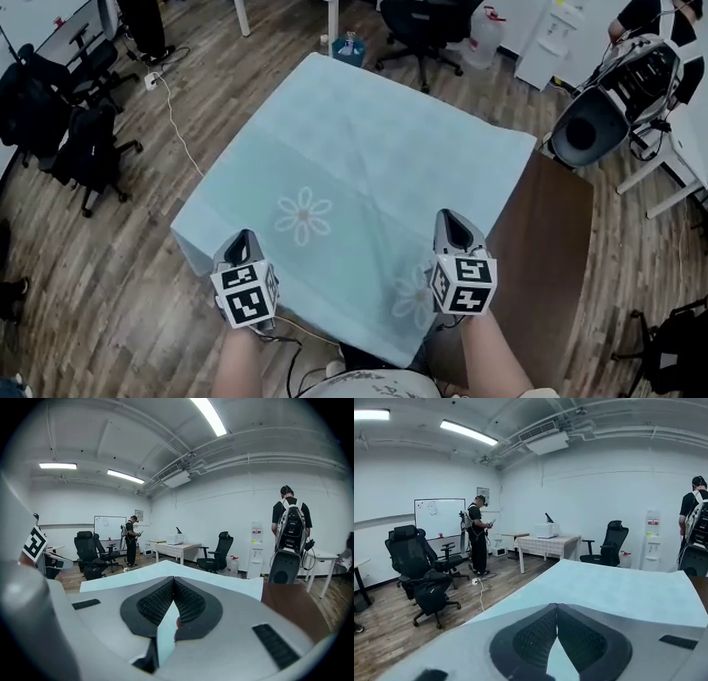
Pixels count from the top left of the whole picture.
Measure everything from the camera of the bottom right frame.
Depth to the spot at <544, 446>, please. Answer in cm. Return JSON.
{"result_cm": 233.7}
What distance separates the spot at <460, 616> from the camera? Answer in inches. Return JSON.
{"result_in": 48.5}
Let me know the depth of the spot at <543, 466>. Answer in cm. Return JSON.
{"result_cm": 294.0}
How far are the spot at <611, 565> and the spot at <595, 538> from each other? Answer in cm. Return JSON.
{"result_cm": 103.8}
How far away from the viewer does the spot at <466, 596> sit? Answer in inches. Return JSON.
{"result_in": 66.1}
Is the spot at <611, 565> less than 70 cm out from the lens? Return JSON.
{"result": false}
